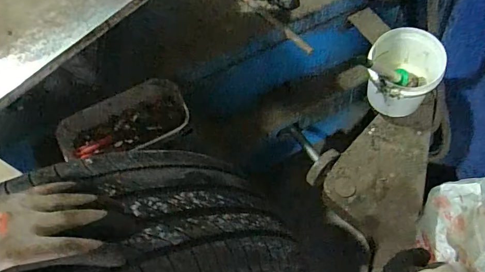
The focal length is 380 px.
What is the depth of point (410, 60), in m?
0.640
